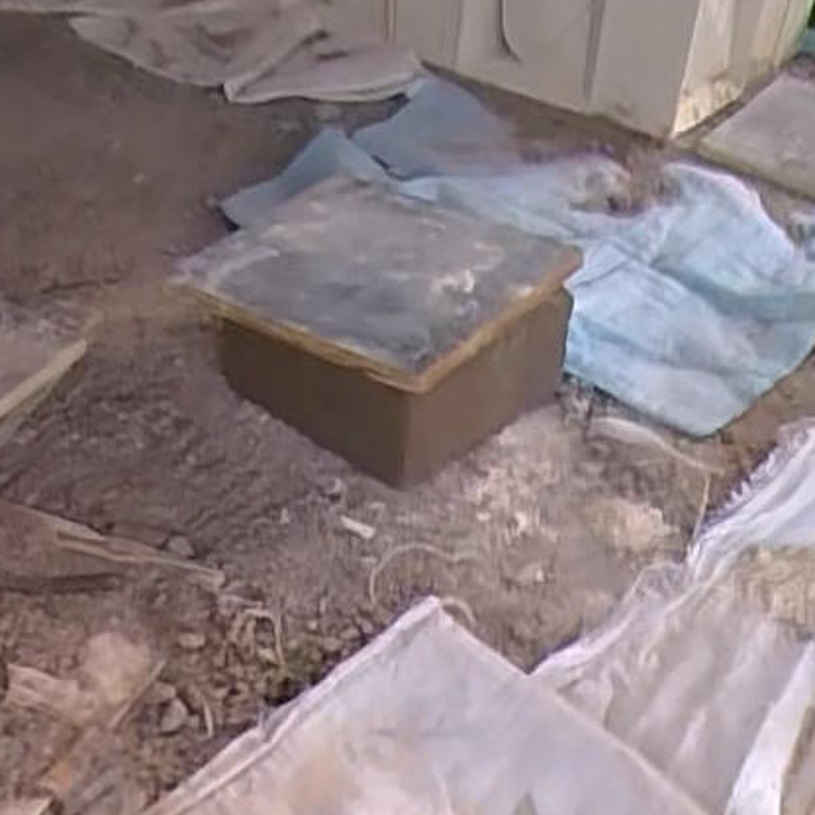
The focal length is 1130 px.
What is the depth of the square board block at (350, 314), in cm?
92.4
